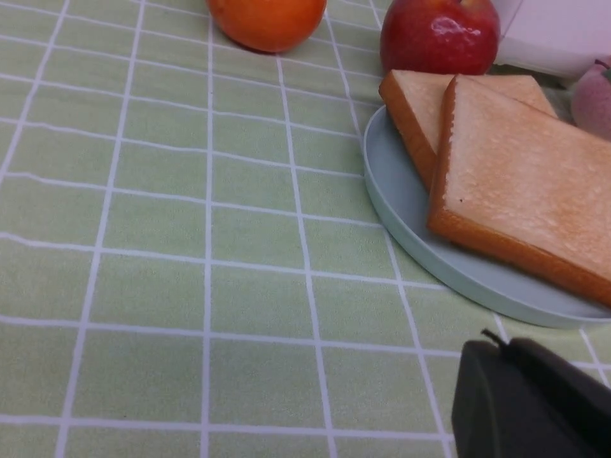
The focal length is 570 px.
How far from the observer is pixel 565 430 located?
0.288 feet

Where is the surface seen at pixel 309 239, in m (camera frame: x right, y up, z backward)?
(0.002, -0.005, -0.281)

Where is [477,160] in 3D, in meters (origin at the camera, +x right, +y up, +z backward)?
(0.086, 0.034, -0.294)

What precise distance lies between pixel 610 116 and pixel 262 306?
299 millimetres

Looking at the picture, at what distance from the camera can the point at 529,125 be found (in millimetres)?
315

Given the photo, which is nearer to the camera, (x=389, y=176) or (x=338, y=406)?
(x=338, y=406)

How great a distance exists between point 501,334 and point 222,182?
0.153 meters

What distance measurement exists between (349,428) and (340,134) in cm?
19.5

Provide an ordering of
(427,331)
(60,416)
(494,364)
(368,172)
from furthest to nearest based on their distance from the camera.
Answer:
(368,172) > (427,331) > (60,416) > (494,364)

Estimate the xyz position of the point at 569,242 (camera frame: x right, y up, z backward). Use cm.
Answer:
(12.5, -0.6, -28.0)

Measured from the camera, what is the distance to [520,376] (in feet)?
0.333

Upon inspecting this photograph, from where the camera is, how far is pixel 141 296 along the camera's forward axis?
0.226 m

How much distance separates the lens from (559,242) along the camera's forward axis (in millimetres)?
278

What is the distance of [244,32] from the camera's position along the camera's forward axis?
370 mm

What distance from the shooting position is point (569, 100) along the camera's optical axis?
1.538 feet

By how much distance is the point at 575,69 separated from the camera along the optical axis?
464 millimetres

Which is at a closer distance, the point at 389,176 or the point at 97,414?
the point at 97,414

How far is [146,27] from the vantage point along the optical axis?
382 mm

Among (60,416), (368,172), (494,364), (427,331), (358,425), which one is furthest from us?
(368,172)

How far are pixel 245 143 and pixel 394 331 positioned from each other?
13.6 cm

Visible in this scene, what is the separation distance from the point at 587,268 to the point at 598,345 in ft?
0.152

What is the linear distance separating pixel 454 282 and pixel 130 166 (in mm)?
164

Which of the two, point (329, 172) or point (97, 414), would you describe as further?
point (329, 172)
